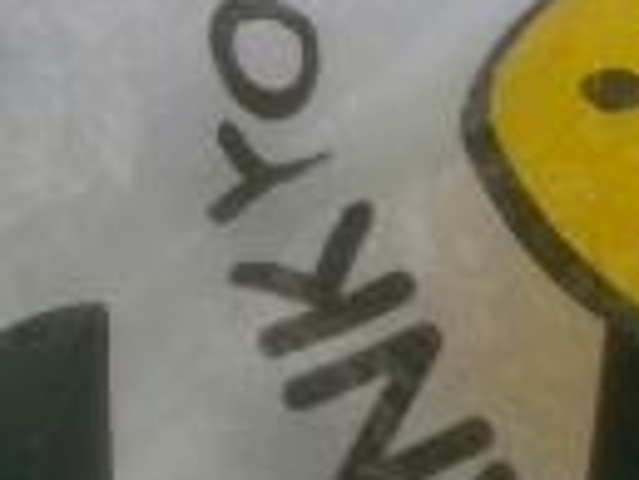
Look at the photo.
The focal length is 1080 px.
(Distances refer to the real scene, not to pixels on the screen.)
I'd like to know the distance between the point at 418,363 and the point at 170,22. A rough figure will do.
around 12 cm
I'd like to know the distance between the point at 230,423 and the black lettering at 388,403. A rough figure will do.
around 3 cm
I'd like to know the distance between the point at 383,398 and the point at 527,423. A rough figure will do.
around 3 cm
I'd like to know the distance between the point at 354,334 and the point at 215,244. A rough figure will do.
around 4 cm
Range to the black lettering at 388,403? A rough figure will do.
around 20 cm
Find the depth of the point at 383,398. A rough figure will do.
around 21 cm
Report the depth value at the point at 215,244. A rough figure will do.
around 23 cm
